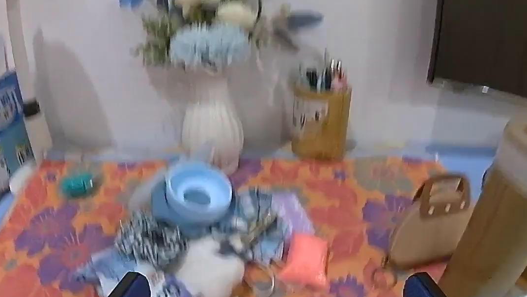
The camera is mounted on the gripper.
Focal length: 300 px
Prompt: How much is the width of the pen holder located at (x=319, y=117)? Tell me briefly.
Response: About 9.1 cm.

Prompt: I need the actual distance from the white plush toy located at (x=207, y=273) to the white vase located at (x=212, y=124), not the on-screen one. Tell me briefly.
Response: About 22.2 cm apart.

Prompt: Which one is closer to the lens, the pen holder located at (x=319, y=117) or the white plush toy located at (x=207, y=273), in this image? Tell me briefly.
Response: The white plush toy, I think.

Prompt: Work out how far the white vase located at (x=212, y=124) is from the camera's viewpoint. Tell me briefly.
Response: 40.9 cm, roughly.

